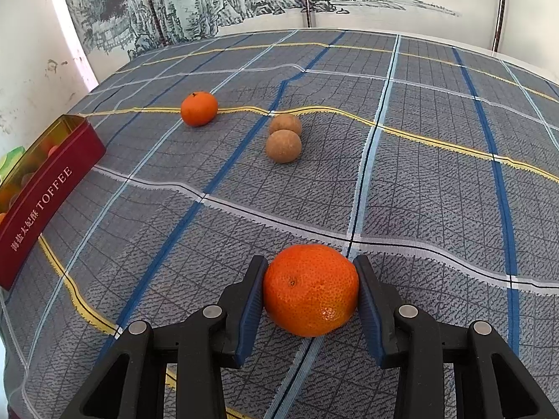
* **the large orange mandarin located at column 311, row 284 - width:** 0.037 m.
